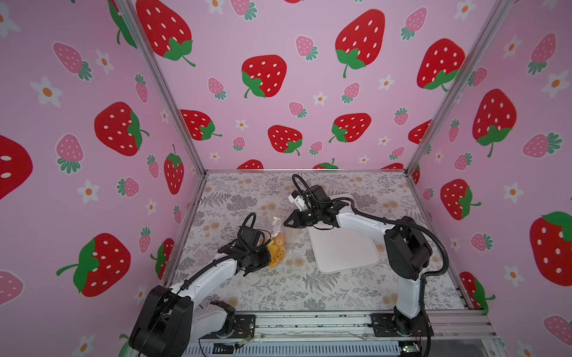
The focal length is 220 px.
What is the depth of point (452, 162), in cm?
93.2
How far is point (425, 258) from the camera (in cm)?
54.1
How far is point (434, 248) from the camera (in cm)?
95.0
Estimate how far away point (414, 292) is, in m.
0.578
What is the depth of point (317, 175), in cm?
122.1
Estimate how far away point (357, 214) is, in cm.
62.6
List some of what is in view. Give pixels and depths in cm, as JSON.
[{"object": "aluminium base rail", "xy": [456, 333], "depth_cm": 74.4}]
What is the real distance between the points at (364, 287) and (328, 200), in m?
0.388
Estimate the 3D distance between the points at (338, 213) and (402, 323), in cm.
38.2
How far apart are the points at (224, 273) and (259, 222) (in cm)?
46.6
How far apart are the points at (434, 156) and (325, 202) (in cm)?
68.5
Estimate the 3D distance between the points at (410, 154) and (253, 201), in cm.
88.8
